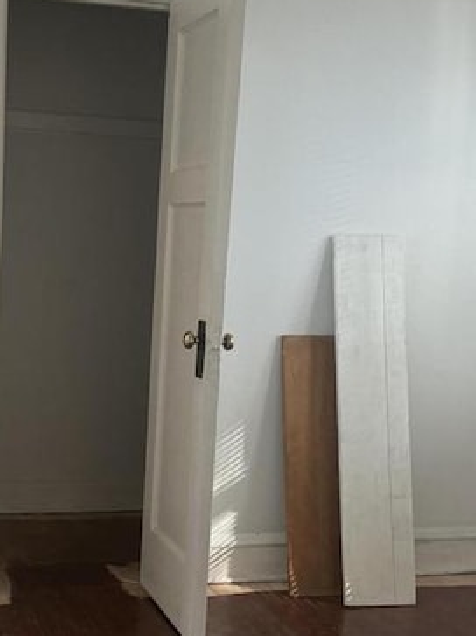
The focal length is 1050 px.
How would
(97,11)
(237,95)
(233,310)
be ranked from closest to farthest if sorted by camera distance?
(237,95), (233,310), (97,11)

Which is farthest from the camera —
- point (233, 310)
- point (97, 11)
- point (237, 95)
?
point (97, 11)

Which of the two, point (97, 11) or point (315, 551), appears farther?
point (97, 11)

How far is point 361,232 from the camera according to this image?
4273 millimetres

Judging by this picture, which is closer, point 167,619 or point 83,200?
point 167,619

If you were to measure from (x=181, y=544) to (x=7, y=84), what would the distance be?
8.19 feet

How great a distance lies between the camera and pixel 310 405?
13.8 ft

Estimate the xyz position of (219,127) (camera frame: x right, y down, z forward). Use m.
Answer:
(-0.06, -0.60, 3.35)

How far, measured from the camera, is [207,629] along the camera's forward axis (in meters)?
3.70

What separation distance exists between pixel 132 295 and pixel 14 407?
807 mm

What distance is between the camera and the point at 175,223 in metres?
3.84

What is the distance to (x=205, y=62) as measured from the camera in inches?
140

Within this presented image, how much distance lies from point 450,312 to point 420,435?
52 centimetres

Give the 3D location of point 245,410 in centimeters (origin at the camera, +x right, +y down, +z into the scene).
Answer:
(3, 37, 417)

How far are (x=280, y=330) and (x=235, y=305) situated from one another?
8.6 inches

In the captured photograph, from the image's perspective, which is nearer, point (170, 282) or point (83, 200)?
point (170, 282)

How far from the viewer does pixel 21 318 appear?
16.5ft

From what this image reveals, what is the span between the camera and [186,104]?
147 inches

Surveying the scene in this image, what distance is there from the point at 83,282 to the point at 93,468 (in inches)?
36.6

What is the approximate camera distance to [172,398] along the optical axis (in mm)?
3810

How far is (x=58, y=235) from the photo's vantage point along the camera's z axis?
5063 millimetres

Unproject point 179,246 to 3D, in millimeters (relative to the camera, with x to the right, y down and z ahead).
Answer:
(-215, -259, 3798)

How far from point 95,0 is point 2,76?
1.53 ft
